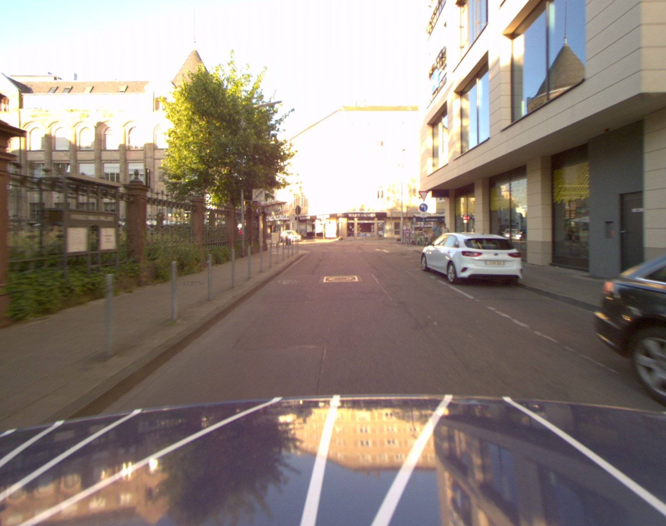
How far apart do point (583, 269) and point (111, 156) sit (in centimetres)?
5312

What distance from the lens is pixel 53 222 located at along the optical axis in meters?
5.97

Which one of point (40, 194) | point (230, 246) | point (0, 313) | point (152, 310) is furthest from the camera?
point (230, 246)

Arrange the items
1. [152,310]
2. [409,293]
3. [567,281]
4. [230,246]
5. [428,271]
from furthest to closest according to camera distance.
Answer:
[230,246] > [428,271] > [567,281] > [409,293] > [152,310]

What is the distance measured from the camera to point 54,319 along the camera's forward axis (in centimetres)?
568

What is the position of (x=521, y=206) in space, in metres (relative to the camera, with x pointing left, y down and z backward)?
(-7.68, -2.30, -13.13)

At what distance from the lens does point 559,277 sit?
1012cm

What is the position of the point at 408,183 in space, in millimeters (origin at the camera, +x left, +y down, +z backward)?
(-10361, -10738, -43714)

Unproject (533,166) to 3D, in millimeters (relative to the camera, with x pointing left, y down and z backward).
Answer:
(-7316, -3538, -11652)

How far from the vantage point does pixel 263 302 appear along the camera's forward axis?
7995 millimetres

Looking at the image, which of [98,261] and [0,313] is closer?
[0,313]

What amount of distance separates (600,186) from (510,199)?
18.0 feet

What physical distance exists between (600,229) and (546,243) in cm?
252

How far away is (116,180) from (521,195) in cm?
5659

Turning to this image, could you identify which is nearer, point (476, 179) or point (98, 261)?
point (98, 261)

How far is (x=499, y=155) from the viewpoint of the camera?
444 inches

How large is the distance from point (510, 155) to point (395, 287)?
19.7 feet

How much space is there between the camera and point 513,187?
13.7 meters

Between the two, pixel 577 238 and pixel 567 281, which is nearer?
pixel 567 281

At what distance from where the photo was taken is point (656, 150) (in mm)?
6837

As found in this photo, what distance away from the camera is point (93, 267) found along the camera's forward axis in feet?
21.2

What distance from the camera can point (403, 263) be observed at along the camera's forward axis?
51.9 ft

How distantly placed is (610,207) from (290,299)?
8606 millimetres
